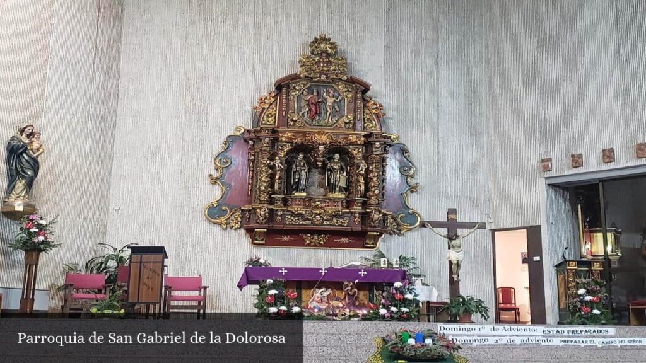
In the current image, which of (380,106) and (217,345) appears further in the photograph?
(380,106)

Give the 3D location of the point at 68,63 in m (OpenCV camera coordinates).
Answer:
(-4.79, -2.23, 12.21)

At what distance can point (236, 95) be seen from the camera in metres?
14.3

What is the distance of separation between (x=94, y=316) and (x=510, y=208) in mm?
8753

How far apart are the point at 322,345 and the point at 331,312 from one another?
302cm

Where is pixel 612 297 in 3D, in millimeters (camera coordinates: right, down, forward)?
(5590, 2244, 12516)

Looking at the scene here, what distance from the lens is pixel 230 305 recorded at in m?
13.3

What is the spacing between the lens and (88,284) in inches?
446

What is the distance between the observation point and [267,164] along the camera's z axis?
44.2 feet

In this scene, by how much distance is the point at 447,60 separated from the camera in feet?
49.6

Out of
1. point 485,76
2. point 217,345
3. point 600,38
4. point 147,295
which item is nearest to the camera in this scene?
point 217,345

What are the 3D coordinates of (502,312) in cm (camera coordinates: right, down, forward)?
(424, 310, 1532)

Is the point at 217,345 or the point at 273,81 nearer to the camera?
the point at 217,345

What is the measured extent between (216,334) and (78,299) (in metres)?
3.68

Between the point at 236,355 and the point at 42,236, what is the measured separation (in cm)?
414

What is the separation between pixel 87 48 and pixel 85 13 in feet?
2.25

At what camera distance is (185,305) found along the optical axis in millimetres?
12867

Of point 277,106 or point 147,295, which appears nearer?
point 147,295

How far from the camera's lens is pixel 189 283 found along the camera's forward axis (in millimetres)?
12461

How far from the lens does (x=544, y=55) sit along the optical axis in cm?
1379

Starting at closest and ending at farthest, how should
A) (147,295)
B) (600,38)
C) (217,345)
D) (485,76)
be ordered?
1. (217,345)
2. (147,295)
3. (600,38)
4. (485,76)

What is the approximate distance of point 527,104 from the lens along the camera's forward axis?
1402cm

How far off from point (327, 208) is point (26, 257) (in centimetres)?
586
